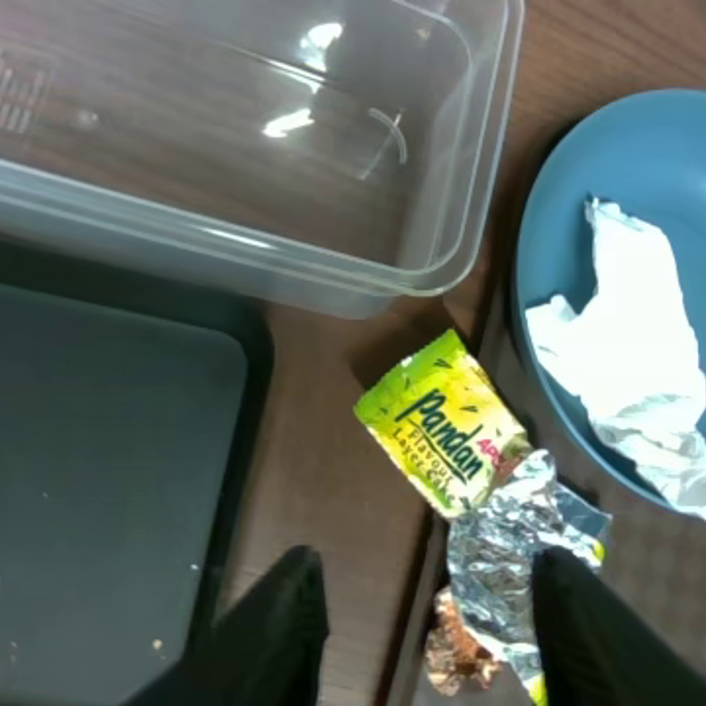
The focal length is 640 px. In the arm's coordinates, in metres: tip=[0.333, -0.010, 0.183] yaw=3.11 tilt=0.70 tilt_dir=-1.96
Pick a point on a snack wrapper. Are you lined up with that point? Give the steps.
Snack wrapper: pixel (434, 414)
Where the gripper would land if it went straight down: (304, 511)
Gap right in the image ≈ 0.050 m
Gap up in the image ≈ 0.042 m
Image right, in the arm's axes = (cos(yaw), sin(yaw)) = (cos(3.11), sin(3.11)) = (-1.000, 0.032)
Image up, in the arm's axes = (-sin(yaw), cos(yaw)) = (-0.032, -1.000)
Move = gap right × image right + gap up × image up = 0.050 × (-1.000, 0.032) + 0.042 × (-0.032, -1.000) = (-0.051, -0.040) m
Target = tip + move = (0.333, -0.010) + (-0.051, -0.040) = (0.282, -0.050) m
Distance to move = √((-0.051)² + (-0.040)²) = 0.065 m
Lined up (within 0.02 m)? 0.065 ≥ 0.02, so no
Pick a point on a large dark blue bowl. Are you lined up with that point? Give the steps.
Large dark blue bowl: pixel (677, 153)
Where the gripper would land if it went straight down: (304, 511)
Gap right in the image ≈ 0.181 m
Gap up in the image ≈ 0.183 m
Image right, in the arm's axes = (cos(yaw), sin(yaw)) = (cos(3.11), sin(3.11)) = (-1.000, 0.032)
Image up, in the arm's axes = (-sin(yaw), cos(yaw)) = (-0.032, -1.000)
Move = gap right × image right + gap up × image up = 0.181 × (-1.000, 0.032) + 0.183 × (-0.032, -1.000) = (-0.187, -0.177) m
Target = tip + move = (0.333, -0.010) + (-0.187, -0.177) = (0.146, -0.187) m
Distance to move = √((-0.187)² + (-0.177)²) = 0.257 m
Lined up (within 0.02 m)? 0.257 ≥ 0.02, so no
